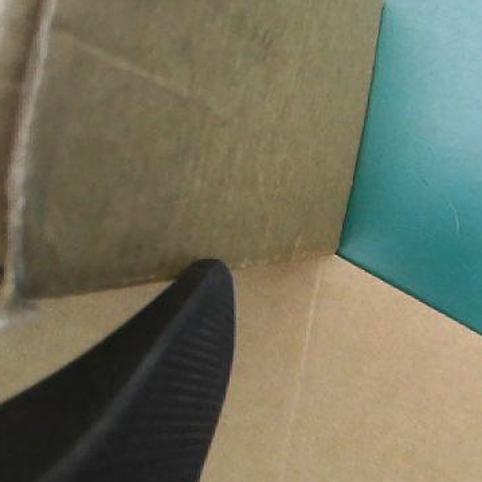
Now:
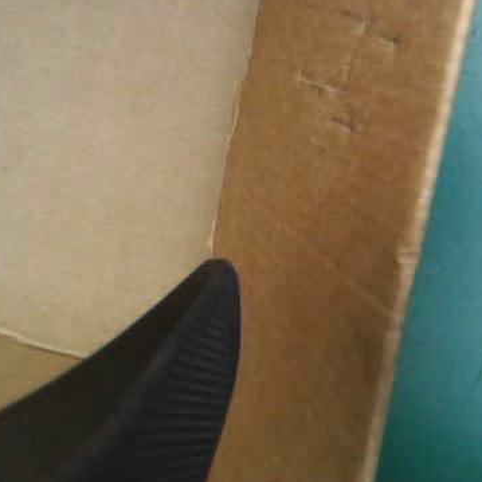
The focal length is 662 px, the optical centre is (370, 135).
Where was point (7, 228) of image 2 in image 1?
out of view
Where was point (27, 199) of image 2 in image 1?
out of view
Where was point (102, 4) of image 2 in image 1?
out of view
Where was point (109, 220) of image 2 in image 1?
out of view
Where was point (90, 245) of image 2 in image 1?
out of view
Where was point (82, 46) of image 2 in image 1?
out of view
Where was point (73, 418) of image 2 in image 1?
on the gripper
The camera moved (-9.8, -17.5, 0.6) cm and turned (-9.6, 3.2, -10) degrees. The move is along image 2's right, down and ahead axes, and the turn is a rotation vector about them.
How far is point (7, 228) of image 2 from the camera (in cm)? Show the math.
Same point in image 1: out of view, so can't triangulate
Estimated depth: about 25.1 cm
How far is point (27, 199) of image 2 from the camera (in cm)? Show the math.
Same point in image 1: out of view, so can't triangulate
Estimated depth: about 25.0 cm
